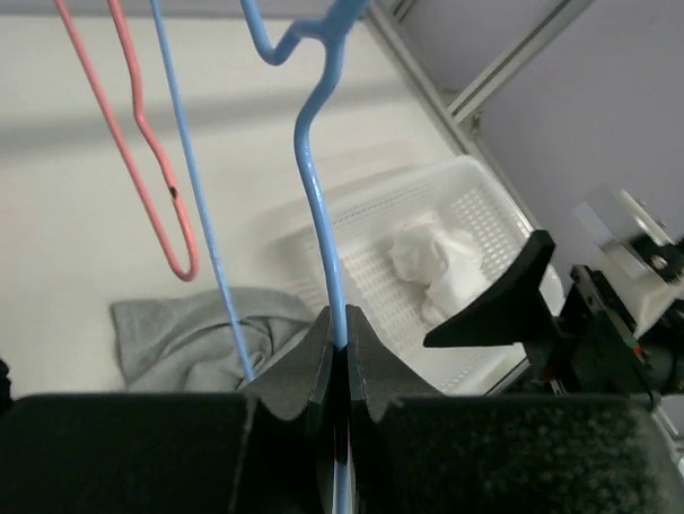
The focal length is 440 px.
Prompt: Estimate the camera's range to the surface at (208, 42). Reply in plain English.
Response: That's 67.7 centimeters.

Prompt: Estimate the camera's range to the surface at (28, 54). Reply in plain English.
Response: That's 53.1 centimeters.

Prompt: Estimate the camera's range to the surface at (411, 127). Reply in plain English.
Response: That's 82.8 centimeters.

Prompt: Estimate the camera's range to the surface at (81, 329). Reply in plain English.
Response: That's 43.4 centimeters.

